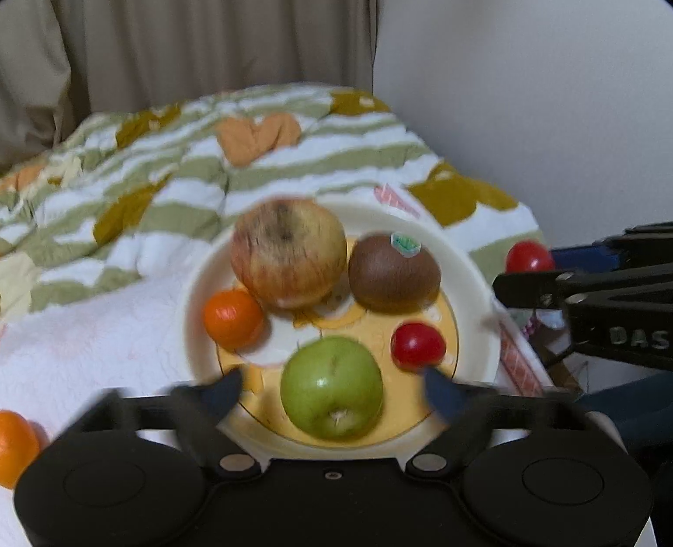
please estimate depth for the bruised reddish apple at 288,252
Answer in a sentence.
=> The depth is 18.4 cm.
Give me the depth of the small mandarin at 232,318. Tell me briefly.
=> Close to 18.5 cm.
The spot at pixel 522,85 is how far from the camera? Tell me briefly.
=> 56.8 cm, roughly.
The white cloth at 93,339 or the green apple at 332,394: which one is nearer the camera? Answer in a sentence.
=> It looks like the green apple is nearer.
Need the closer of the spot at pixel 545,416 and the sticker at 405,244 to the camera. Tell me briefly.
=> Closer: the spot at pixel 545,416
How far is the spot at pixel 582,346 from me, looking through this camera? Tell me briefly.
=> Maybe 8.3 cm.
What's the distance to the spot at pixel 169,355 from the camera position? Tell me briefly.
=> Approximately 20.0 cm.
